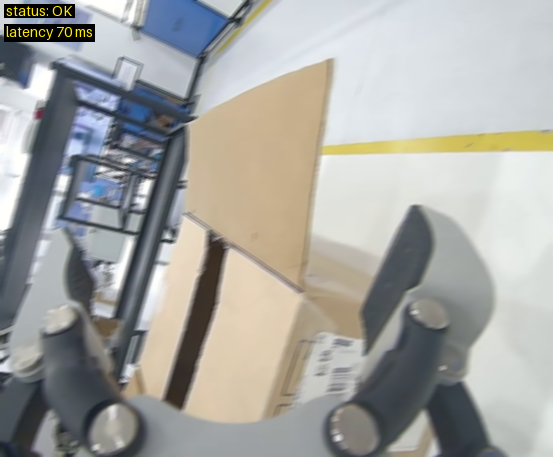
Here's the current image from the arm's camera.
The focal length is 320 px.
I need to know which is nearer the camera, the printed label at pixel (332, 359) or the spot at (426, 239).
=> The spot at (426, 239)
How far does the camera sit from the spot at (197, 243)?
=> 35.5 centimetres
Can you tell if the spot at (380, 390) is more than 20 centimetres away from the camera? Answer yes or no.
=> No
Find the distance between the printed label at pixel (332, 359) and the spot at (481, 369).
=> 13.0 centimetres
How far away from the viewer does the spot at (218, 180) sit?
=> 29.9 centimetres
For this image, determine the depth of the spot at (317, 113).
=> 16.7 centimetres
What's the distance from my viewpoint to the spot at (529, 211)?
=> 22.9 centimetres
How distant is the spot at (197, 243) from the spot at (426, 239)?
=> 29.6 centimetres
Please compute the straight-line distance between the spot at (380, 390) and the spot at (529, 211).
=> 22.8 centimetres
